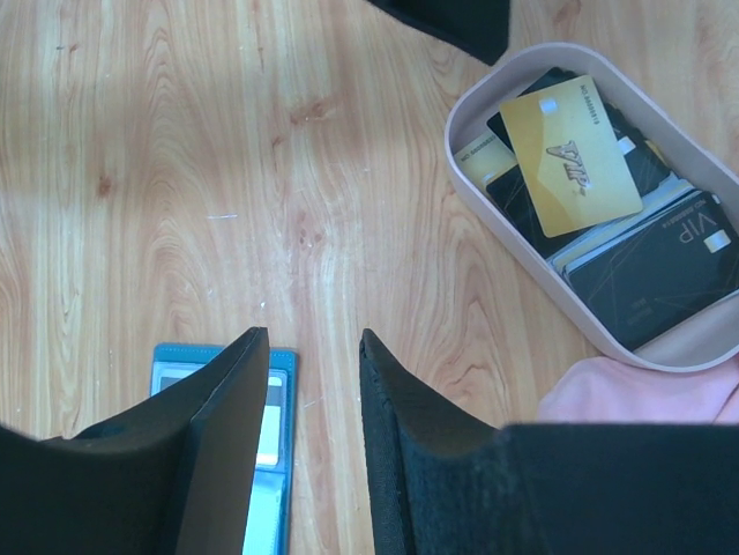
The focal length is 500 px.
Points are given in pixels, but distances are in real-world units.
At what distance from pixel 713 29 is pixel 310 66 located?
255 mm

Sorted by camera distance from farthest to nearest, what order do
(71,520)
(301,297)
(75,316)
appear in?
(75,316) → (301,297) → (71,520)

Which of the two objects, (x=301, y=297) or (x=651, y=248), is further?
(x=301, y=297)

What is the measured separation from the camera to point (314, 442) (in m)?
0.313

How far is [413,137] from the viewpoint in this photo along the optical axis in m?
0.336

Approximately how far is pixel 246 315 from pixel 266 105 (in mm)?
153

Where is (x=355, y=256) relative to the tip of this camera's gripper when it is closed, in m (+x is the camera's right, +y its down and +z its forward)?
(0.008, -0.033, 0.180)

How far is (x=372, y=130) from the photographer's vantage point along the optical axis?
34.1cm

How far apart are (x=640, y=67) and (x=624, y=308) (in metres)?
0.156

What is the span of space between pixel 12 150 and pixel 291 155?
0.804ft

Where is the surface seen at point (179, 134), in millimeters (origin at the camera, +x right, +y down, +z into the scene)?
(-144, -108, 363)

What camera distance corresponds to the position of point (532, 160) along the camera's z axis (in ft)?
0.964

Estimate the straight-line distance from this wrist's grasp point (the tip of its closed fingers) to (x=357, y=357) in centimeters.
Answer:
17.3

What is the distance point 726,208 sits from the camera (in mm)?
279

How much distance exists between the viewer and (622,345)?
0.922 feet

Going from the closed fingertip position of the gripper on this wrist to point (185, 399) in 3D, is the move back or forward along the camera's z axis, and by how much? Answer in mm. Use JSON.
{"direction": "back", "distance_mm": 60}

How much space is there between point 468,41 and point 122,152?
27.4 centimetres

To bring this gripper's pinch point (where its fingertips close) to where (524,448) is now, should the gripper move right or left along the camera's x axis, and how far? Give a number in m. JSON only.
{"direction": "right", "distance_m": 0.028}

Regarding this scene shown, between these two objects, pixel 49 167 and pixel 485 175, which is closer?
pixel 485 175

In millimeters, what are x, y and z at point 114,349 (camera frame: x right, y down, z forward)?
(-183, 52, 343)

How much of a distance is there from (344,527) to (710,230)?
0.871ft

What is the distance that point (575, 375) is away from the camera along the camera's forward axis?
28.4 cm

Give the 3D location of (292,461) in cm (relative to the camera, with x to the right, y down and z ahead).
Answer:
(-4.9, 11.7, 31.2)

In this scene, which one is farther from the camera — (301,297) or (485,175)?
(301,297)

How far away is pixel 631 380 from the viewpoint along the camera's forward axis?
0.273 m

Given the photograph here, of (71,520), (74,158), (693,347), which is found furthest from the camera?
(74,158)

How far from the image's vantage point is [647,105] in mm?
275
